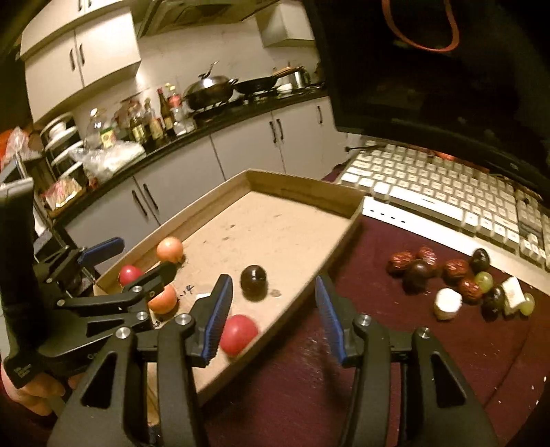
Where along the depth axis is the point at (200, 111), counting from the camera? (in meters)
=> 1.095 meters
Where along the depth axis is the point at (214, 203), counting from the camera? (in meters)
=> 0.310 meters
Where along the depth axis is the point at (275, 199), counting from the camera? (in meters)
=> 0.316 meters
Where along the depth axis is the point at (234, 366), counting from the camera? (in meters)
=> 0.119 meters
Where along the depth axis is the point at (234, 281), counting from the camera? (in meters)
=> 0.208 meters
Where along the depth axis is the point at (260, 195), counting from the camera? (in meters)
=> 0.334 meters
